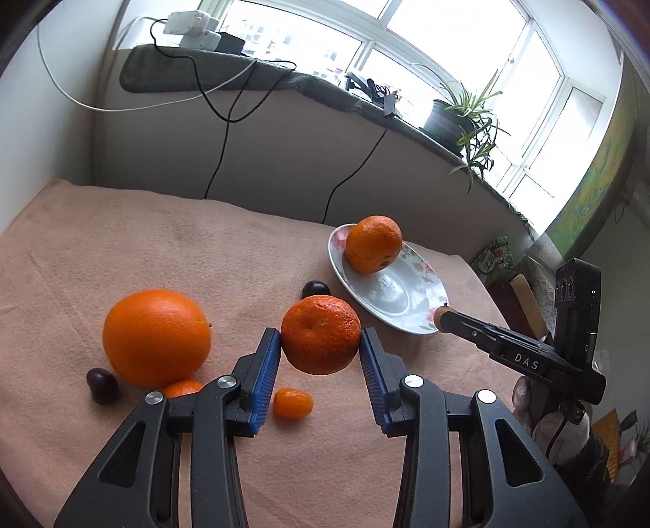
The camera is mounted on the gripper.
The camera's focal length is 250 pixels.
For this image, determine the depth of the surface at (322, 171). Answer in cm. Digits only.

45.0

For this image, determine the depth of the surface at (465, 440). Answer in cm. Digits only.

5.7

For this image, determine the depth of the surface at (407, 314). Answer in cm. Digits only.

29.1

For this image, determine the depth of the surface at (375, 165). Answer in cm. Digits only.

46.8

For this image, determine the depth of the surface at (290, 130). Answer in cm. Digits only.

37.7

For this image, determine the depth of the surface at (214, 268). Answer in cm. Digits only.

22.7

